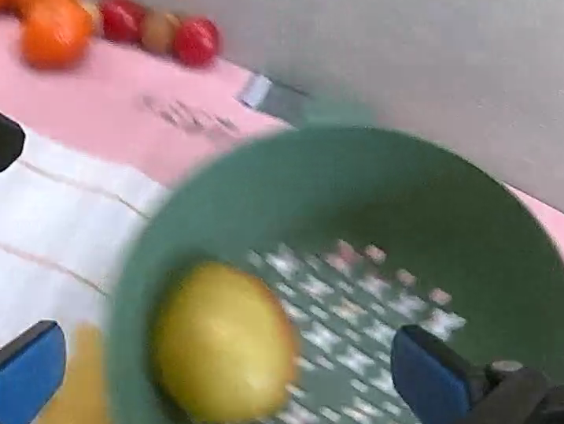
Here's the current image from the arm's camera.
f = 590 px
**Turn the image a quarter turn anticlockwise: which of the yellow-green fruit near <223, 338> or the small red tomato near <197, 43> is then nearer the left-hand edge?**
The small red tomato.

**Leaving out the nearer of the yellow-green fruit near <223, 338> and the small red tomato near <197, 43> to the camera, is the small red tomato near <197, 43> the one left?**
Yes.

